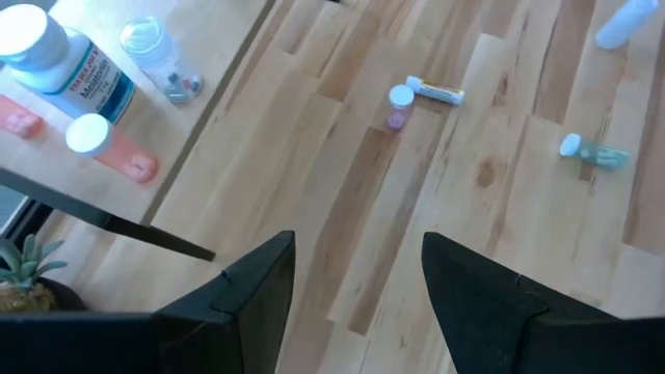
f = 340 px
1. If the small pink bottle seen at (x=96, y=139) tows the white vial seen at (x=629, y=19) behind it, which way is the pair heading in the image, left or right?
Left.
2. Would the small pink bottle seen at (x=96, y=139) lead if the white vial and the small pink bottle seen at (x=96, y=139) got reeled in toward the camera together?
Yes.
3. Suppose you list the objects from nearest to farthest relative to the camera. Is the small pink bottle seen at (x=96, y=139) listed later than the white vial?
No.
4. An arrow in the image starts at the white vial and ends at the small pink bottle seen at (x=96, y=139). Ignoring vertical movement, which way does it point, left or right?
Left.
5. Cutting away the image from the top down, is the small pink bottle seen at (x=96, y=139) gone before the white vial?
No.
